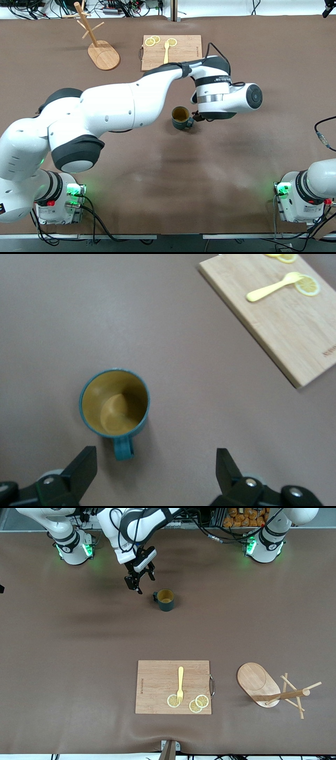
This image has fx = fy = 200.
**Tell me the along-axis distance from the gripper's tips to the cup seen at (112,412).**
6.4 inches.

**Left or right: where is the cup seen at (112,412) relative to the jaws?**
Left.

